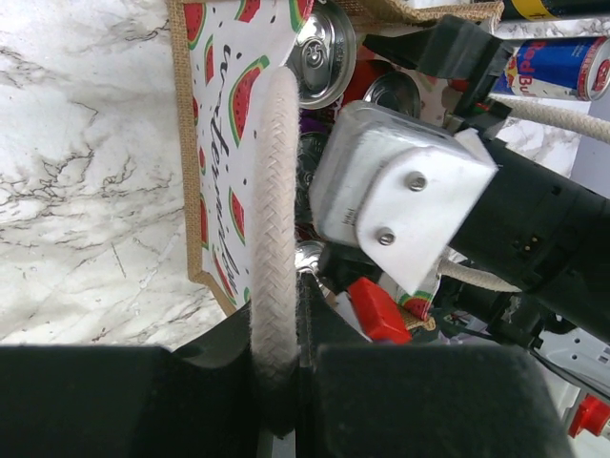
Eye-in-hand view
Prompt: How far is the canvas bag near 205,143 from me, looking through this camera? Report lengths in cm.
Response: 25.9 centimetres

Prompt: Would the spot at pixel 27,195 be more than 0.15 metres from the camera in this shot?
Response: Yes

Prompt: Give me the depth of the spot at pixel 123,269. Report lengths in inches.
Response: 11.6 inches

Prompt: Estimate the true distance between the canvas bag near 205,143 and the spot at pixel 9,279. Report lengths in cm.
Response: 16.5 centimetres

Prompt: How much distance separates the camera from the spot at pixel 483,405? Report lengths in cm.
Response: 3.1 centimetres

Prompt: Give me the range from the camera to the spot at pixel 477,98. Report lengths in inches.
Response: 7.4 inches

